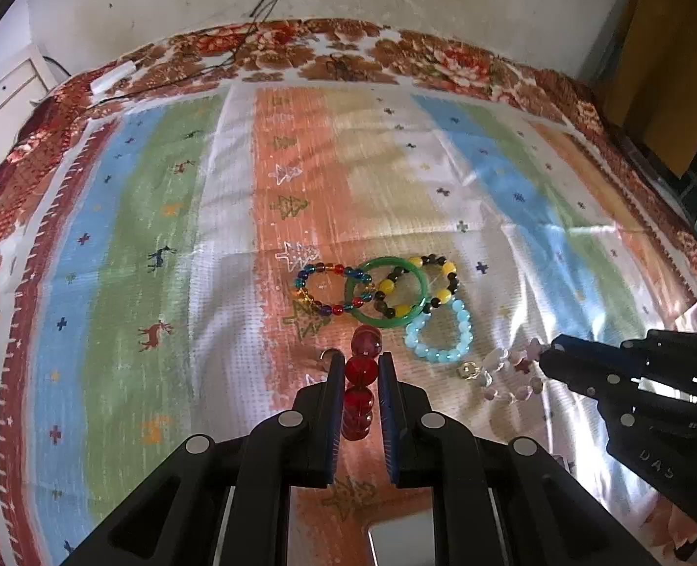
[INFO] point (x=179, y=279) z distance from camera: 25 cm
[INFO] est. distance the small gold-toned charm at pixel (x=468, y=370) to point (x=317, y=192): 25 cm
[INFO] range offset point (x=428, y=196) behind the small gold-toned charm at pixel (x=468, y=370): 11 cm
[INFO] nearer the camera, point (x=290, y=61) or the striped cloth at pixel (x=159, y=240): the striped cloth at pixel (x=159, y=240)
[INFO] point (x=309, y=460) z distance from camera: 7 cm
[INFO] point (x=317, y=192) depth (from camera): 34 cm
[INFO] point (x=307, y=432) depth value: 8 cm
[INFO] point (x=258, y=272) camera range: 27 cm
